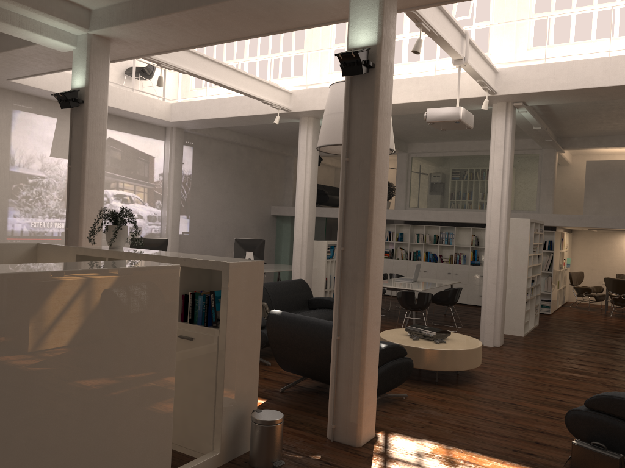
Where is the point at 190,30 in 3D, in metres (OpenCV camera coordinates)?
(-1.75, -2.91, 7.75)

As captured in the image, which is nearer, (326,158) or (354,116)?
(354,116)

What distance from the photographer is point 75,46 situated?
8178 millimetres

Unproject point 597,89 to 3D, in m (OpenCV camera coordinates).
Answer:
(5.11, -2.60, 9.71)

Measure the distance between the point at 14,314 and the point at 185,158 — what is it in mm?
13983

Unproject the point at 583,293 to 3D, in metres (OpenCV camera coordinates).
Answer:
(8.85, 1.94, 17.69)

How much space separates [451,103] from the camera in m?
11.4

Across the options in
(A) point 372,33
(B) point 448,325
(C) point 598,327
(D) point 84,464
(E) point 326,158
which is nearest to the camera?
(D) point 84,464

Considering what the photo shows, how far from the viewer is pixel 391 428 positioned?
6.25 m

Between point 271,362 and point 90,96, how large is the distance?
5031 mm

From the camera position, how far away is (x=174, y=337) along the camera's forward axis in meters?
4.48

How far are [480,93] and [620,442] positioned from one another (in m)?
7.24

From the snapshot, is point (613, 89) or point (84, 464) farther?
point (613, 89)

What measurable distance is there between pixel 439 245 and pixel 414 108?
6.96 meters

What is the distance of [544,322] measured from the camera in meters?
14.7

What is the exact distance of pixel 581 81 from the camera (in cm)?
965

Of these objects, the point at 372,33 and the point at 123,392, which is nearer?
the point at 123,392

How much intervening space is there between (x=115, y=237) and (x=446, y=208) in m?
14.0

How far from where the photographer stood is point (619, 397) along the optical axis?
5171mm

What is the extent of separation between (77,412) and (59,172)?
430 inches

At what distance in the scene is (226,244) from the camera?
1870 cm

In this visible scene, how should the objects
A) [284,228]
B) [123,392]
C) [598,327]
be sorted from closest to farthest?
1. [123,392]
2. [598,327]
3. [284,228]

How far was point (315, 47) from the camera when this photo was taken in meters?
13.8
